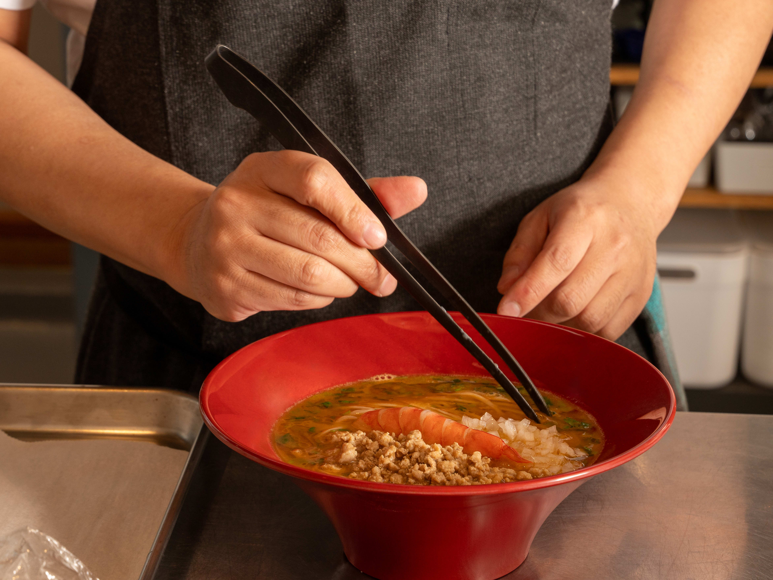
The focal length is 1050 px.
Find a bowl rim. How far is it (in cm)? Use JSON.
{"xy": [434, 488], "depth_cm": 42.3}
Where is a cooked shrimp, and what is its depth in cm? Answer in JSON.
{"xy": [435, 430], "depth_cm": 51.6}
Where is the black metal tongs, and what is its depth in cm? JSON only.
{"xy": [317, 143], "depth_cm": 52.2}
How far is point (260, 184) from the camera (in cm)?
52.6
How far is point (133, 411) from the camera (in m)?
0.638
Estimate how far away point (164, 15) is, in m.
0.662
